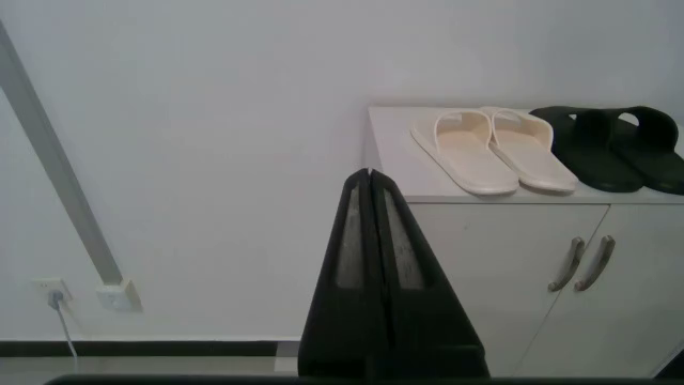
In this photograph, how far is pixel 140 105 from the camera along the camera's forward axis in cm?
52.7

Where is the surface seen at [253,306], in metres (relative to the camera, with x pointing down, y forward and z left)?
(0.244, 0.784, 0.195)

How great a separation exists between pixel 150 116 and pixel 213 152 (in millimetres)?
107

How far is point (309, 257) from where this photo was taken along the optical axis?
706 mm

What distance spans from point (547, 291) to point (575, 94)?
0.34 meters

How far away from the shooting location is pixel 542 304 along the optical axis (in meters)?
0.44

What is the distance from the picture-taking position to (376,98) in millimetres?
542

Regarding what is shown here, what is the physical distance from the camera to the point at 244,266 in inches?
28.15

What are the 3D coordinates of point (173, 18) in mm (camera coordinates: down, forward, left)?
(-244, 469, 226)

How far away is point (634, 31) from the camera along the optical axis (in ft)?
1.70

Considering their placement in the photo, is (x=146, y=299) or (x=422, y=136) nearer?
(x=422, y=136)

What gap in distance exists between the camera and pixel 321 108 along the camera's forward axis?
0.55 m

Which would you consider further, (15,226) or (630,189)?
(15,226)

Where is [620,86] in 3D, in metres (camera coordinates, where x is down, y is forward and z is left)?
(-0.184, 0.561, -0.460)

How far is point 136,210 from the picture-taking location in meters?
0.63

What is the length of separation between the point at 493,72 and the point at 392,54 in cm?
16.2

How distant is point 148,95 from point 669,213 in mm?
685

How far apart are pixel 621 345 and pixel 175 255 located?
77.5 cm

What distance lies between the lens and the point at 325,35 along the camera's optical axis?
49.0 cm

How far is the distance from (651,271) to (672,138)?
161 millimetres

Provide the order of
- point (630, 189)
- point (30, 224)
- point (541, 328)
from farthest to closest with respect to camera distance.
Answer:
point (30, 224) → point (541, 328) → point (630, 189)

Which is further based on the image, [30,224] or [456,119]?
[30,224]

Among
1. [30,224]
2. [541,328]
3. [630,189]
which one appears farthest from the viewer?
[30,224]
